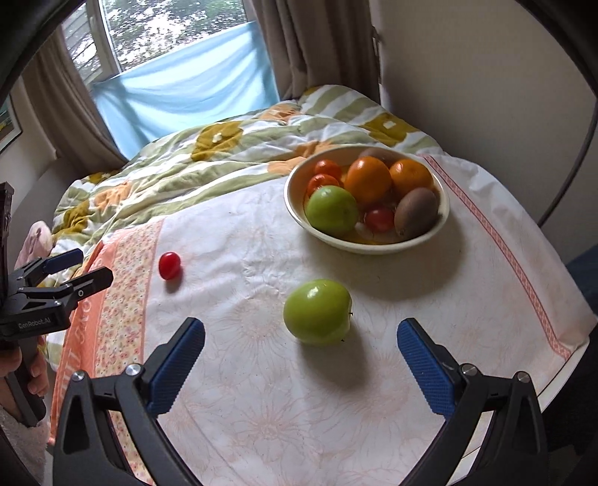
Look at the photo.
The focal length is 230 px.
Where along the depth axis is the spot at pixel (135, 251), counting from the camera in cm?
Answer:
Seen from the camera, the spot at pixel (135, 251) lies at a depth of 30.5 cm.
Are the camera and the bowl at (299, 187) separated by more than 40 cm? Answer yes or no.
Answer:
No.
Along the viewing direction, how far away is the green apple at (318, 311) in cm?
Answer:
Looking through the camera, the green apple at (318, 311) is about 16.0 cm away.
Tell me the distance between the spot at pixel (260, 361) and the green apple at (318, 311). Give it in cm.
Answer:
The distance separating the spot at pixel (260, 361) and the green apple at (318, 311) is roughly 7.7 cm.
Distance from the kiwi at (416, 213) to the bowl at (299, 187) in cm?
Answer:
The Euclidean distance from the bowl at (299, 187) to the kiwi at (416, 213) measures 15.0 cm.
For this image, determine the depth of the tomato at (169, 265). Give it in cm.
Answer:
In this image, the depth of the tomato at (169, 265) is roughly 24.8 cm.
